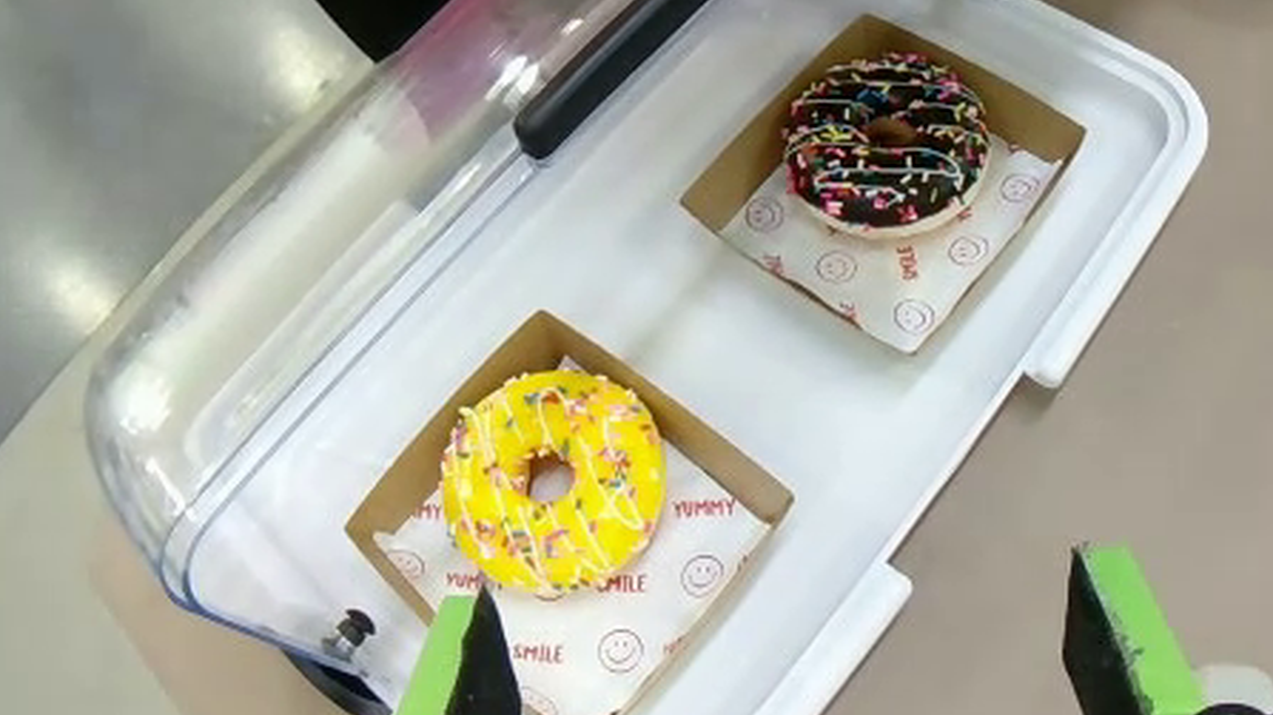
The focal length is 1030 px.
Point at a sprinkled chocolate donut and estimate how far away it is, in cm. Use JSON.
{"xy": [887, 146], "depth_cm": 45.4}
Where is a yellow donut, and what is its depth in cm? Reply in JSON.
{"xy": [565, 545], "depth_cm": 39.0}
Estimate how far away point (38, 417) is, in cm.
154.2
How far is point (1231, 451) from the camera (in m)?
0.41
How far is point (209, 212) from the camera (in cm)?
174.9
